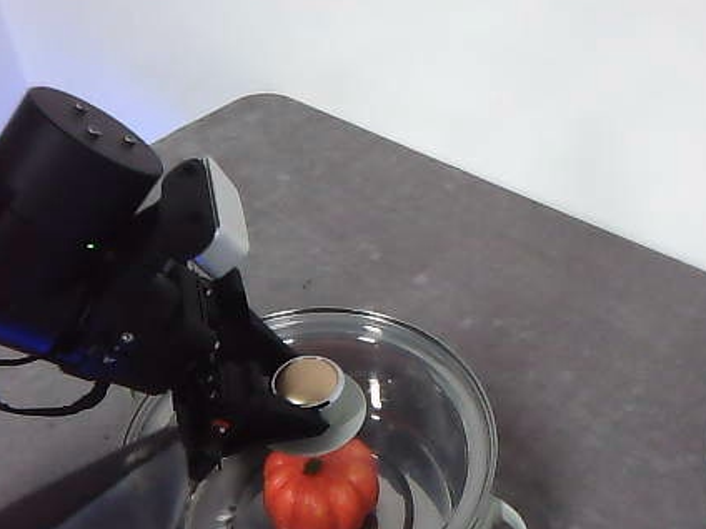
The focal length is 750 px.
(1) Based on the image, should the gripper go right or left to steer clear of the lid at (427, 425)?
Solution: Right.
(2) From the camera's view, to reach the lid, which way must the pumpkin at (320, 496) travel horizontally?
Solution: Right.
(3) If the gripper travels 20cm the way it's pointing, do its fingertips pass the point level with the pumpkin? Return a boolean.
Solution: False
